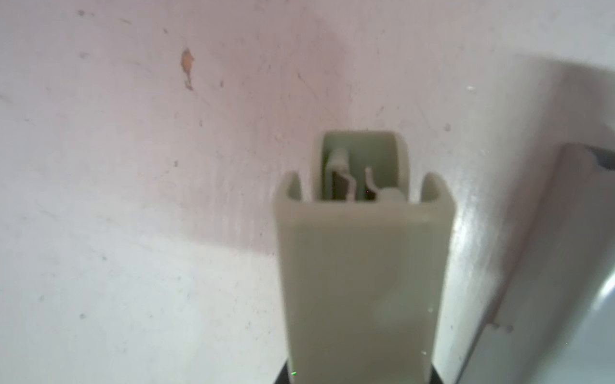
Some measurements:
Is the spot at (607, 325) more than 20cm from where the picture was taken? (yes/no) no
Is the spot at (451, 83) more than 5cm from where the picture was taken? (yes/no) yes
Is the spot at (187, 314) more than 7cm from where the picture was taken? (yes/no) yes
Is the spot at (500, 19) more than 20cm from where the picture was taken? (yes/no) no
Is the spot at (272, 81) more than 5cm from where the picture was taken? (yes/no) yes
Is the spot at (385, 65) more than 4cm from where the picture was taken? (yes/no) yes
